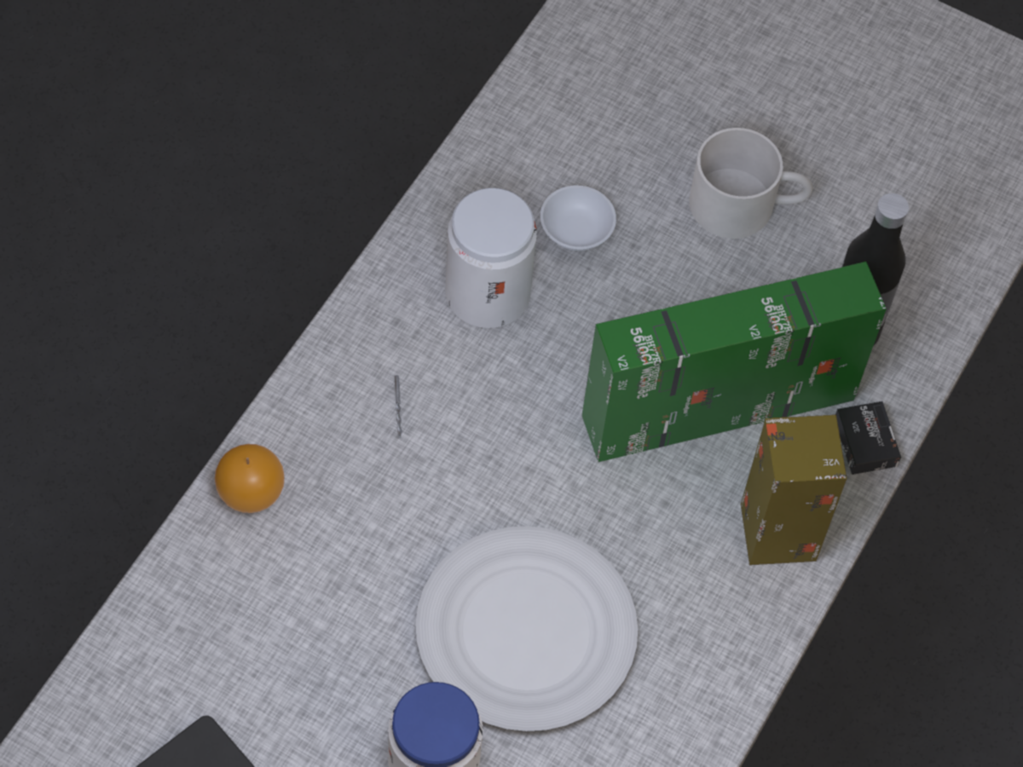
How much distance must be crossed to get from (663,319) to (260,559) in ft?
1.519

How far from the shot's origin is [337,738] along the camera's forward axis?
7.529 feet

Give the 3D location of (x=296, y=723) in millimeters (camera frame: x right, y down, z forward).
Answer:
(-205, 324, 2300)

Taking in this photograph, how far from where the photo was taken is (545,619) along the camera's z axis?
2.361 m

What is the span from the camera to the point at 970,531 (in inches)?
126.19

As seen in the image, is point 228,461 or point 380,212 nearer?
point 228,461

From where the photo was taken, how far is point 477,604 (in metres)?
2.366

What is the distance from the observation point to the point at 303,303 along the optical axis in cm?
332.9

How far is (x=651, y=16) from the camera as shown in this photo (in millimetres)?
2738

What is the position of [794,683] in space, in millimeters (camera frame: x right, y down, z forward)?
(361, 383, 3086)

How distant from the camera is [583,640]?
2352 mm

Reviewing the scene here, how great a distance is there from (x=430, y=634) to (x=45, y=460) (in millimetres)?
1019

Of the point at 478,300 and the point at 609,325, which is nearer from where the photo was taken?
the point at 609,325

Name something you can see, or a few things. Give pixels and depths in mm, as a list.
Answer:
- jar (435, 729): 2193 mm

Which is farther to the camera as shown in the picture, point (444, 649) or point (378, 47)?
point (378, 47)

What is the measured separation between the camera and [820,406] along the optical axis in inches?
98.04

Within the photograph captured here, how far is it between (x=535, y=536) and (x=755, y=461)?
0.232m

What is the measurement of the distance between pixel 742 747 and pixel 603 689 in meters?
0.144
